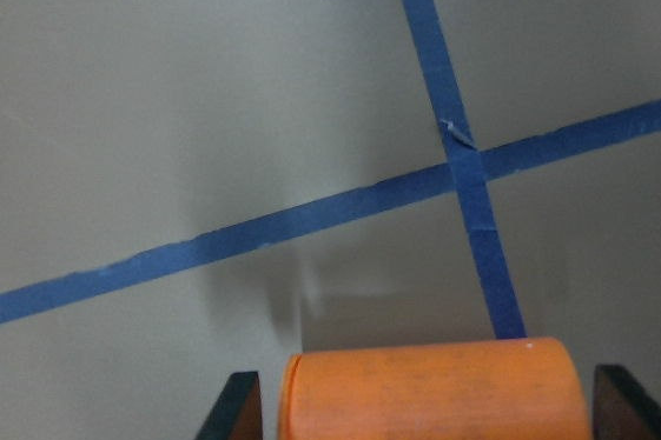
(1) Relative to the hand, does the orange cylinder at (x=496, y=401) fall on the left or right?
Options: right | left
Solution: right
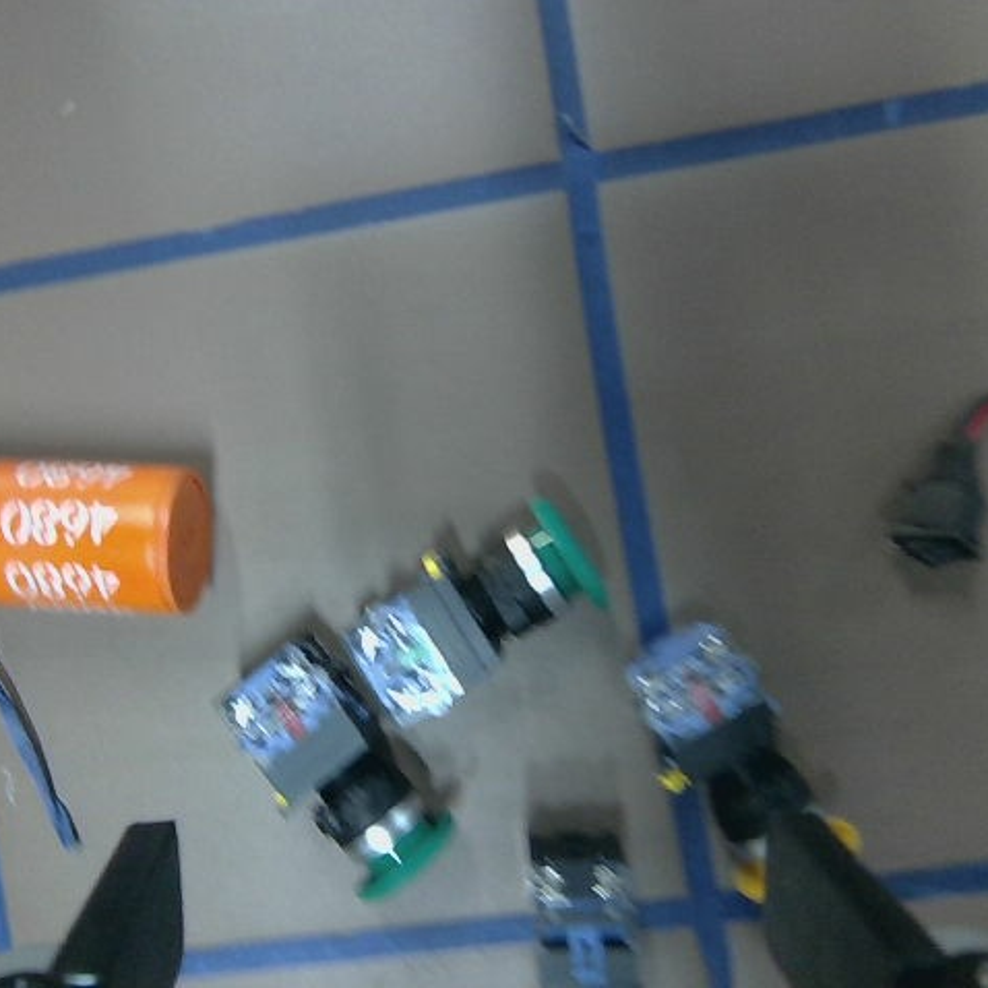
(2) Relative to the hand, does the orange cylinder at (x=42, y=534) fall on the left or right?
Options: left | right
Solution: left
